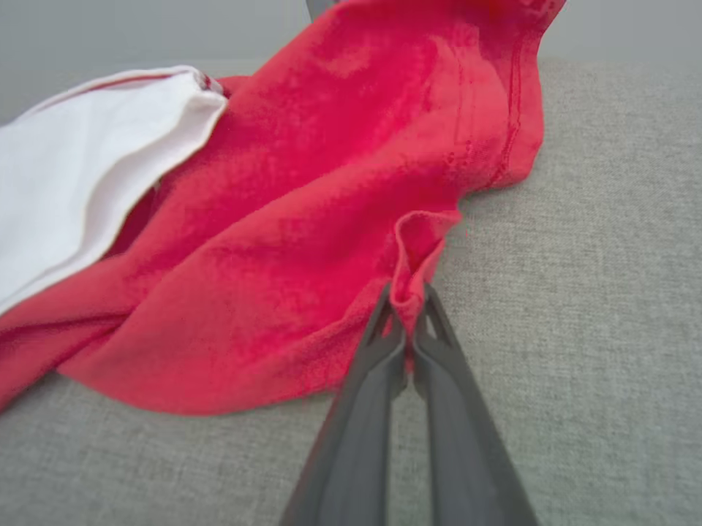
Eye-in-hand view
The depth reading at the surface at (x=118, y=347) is 0.12 metres.
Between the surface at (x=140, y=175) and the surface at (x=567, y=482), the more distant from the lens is the surface at (x=140, y=175).
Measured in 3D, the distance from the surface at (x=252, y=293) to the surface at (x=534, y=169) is 0.13 metres.
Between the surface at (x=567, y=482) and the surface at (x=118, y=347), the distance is 0.14 metres.
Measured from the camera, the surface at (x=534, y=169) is 0.15 metres away.
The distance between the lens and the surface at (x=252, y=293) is 0.11 metres.
